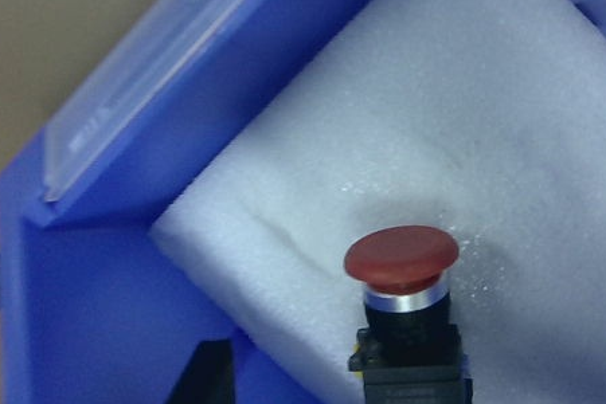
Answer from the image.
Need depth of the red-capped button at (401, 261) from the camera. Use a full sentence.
Measured from the camera, the red-capped button at (401, 261) is 17.8 centimeters away.
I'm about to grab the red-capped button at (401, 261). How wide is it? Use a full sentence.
A grasp on the red-capped button at (401, 261) requires a jaw opening of about 3.4 centimeters.
